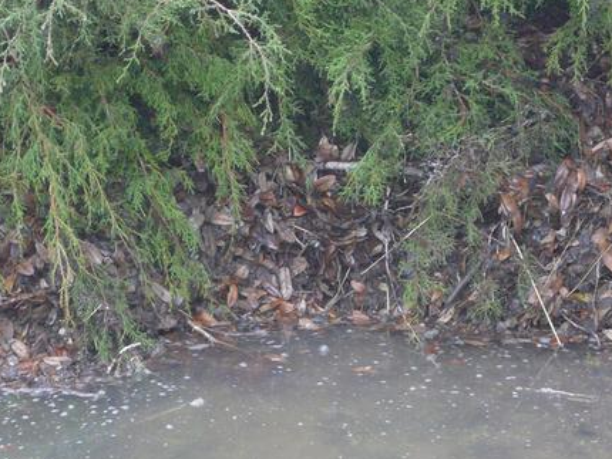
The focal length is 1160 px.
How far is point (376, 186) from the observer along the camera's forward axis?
17.5ft

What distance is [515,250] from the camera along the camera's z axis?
5.25 meters

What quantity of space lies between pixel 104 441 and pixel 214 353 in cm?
88

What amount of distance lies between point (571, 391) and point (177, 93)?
216 cm

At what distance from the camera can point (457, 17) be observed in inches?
216

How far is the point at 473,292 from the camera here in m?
5.32

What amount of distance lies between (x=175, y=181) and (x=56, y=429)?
4.34 feet

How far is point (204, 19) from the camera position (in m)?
4.97

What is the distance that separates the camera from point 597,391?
15.3ft

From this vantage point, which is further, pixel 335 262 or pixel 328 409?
pixel 335 262

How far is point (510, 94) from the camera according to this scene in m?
5.34

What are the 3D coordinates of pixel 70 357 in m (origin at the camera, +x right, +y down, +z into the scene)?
(-1.02, 0.56, 5.05)

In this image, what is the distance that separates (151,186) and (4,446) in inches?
51.3

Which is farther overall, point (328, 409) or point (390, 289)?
point (390, 289)

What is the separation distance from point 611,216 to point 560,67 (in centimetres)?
75

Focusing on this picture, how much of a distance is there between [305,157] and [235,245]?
0.55 m

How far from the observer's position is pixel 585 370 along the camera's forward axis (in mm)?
4877

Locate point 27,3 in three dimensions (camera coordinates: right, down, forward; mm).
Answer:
(-1057, -860, 4452)

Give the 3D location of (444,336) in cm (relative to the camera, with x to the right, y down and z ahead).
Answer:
(63, 49, 526)

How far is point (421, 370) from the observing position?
4.94 metres
